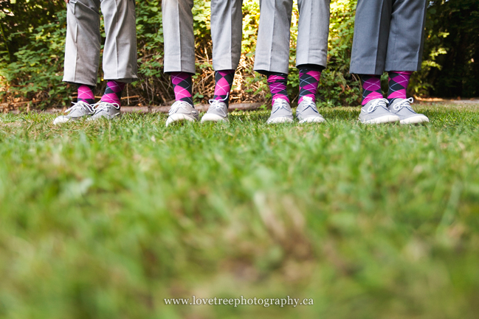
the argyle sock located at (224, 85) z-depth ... 6 feet.
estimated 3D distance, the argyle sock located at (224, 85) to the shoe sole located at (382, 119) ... 2 feet.
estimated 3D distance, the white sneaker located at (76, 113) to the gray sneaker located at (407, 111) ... 5 feet.
